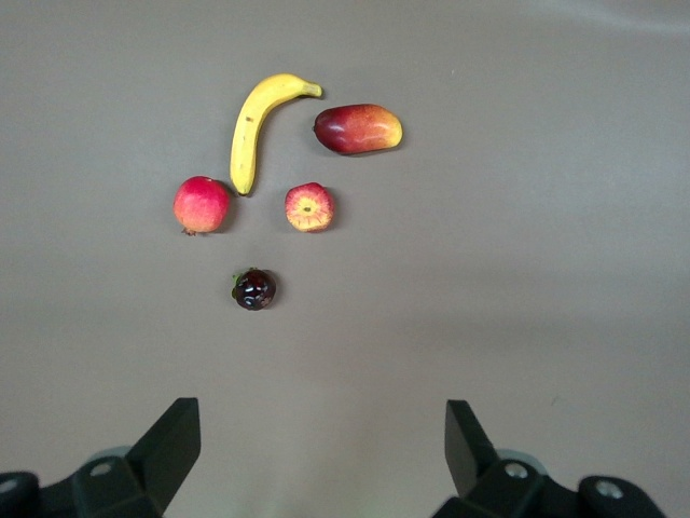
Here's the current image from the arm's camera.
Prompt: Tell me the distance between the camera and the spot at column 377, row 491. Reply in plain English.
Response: The distance from the camera to the spot at column 377, row 491 is 688mm.

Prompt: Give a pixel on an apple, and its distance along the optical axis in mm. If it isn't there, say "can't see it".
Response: column 309, row 207, 569mm

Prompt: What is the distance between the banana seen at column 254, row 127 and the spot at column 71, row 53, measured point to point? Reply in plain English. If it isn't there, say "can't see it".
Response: The distance from the banana seen at column 254, row 127 to the spot at column 71, row 53 is 307mm.

